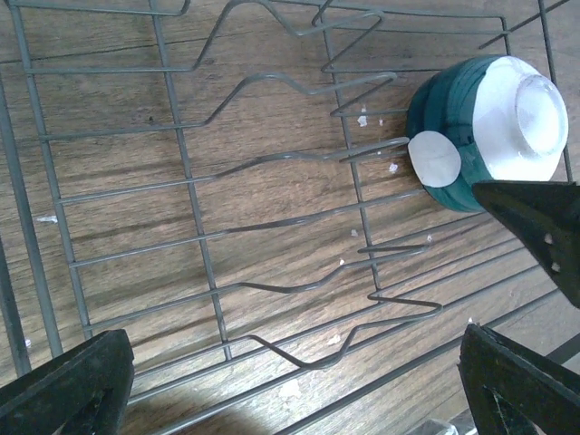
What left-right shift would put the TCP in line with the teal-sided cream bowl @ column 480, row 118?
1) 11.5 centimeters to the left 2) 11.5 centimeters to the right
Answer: 2)
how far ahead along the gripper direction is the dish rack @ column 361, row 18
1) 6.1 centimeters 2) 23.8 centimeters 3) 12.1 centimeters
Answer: 2)
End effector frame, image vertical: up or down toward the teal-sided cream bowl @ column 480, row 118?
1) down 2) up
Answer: 2)
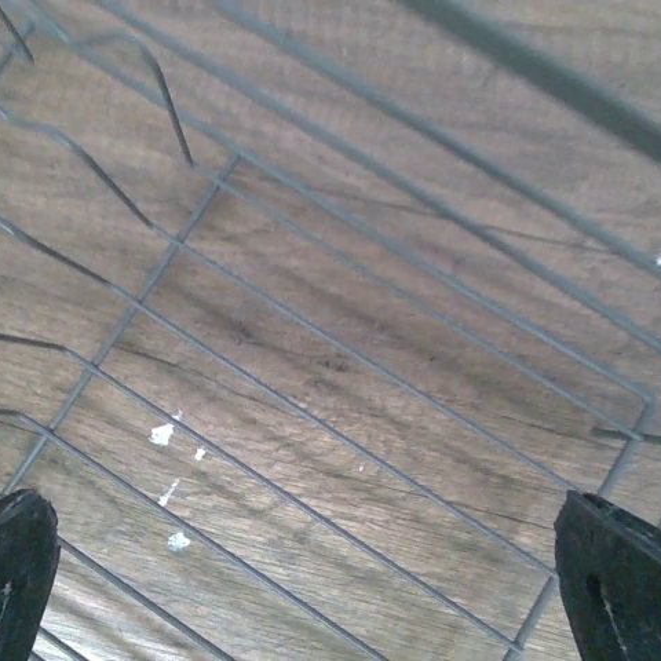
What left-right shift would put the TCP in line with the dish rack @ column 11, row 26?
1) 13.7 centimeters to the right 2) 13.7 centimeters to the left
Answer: 2)
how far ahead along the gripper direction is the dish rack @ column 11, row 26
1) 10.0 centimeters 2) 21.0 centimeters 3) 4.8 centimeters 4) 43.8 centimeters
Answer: 2)
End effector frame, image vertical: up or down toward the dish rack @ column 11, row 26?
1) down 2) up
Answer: 2)
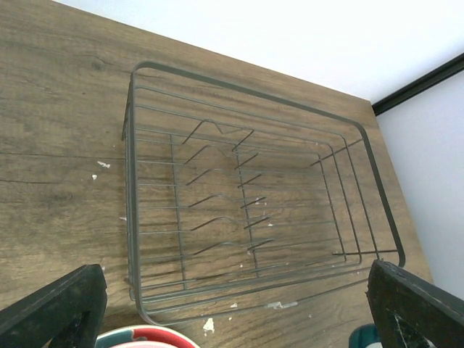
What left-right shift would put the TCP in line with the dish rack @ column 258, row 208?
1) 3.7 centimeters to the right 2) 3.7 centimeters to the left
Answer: 1)
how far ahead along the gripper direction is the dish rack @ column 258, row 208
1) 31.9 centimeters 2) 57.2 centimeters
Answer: 1)
